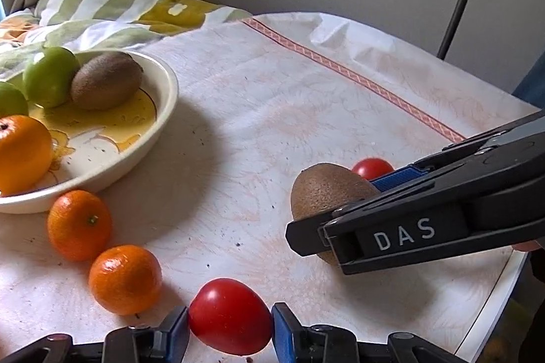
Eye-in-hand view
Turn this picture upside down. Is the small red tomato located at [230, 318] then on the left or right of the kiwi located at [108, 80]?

Left

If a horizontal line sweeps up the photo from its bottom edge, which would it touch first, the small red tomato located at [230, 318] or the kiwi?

The small red tomato

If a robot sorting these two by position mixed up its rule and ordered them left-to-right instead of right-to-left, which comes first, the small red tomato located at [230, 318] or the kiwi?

The kiwi

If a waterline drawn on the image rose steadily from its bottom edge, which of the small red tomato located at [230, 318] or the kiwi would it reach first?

The small red tomato

